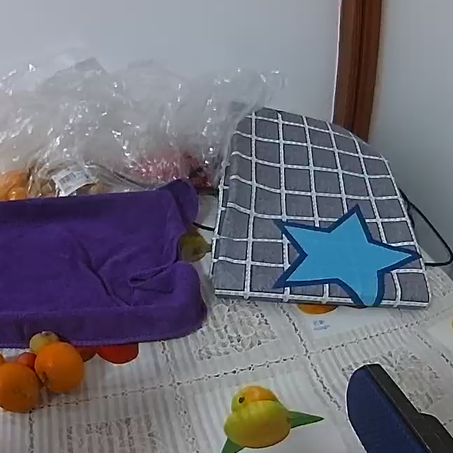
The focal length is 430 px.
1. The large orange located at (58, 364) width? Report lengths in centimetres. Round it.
The large orange located at (58, 364) is roughly 4 cm across.
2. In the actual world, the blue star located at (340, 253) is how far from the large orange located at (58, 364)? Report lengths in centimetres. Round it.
The distance from the blue star located at (340, 253) to the large orange located at (58, 364) is 31 cm.
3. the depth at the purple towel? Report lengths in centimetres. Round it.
The camera sees the purple towel at a depth of 45 cm.
